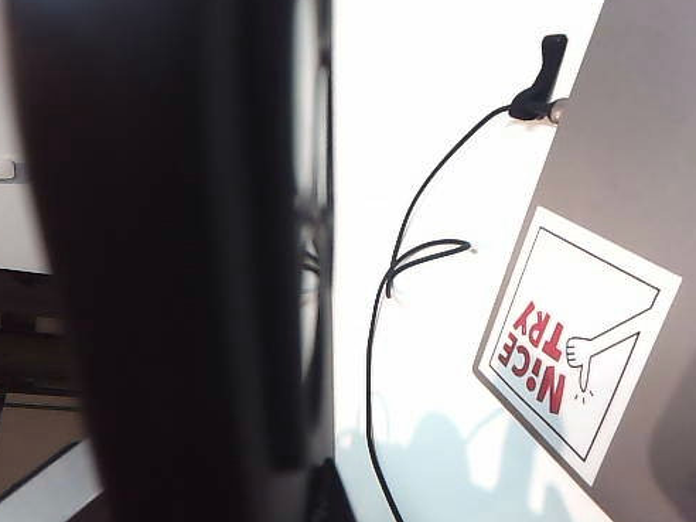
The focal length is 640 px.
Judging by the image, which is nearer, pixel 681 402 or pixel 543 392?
pixel 681 402

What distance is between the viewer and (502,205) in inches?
14.75

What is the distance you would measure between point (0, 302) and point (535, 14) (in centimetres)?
310.7

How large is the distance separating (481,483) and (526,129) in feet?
0.651

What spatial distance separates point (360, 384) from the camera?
0.513 metres

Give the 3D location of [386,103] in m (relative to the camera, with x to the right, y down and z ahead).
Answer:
(0.034, -0.136, 0.553)

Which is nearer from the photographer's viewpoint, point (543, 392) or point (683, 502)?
point (683, 502)

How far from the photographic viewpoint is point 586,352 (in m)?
0.272

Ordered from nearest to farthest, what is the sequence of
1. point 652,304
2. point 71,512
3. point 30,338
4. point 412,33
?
1. point 71,512
2. point 652,304
3. point 412,33
4. point 30,338

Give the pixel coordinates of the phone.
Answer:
[174, 184]

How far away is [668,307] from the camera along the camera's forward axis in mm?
238

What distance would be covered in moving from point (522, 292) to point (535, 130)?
0.330ft

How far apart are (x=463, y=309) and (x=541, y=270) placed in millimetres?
97

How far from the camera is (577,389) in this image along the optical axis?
0.897 ft

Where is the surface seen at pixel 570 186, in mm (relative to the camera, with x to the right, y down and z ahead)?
(102, -34, 295)

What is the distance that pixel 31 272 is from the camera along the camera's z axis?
2.510 meters

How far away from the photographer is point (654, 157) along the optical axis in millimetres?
254

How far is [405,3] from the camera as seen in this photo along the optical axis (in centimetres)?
55.2
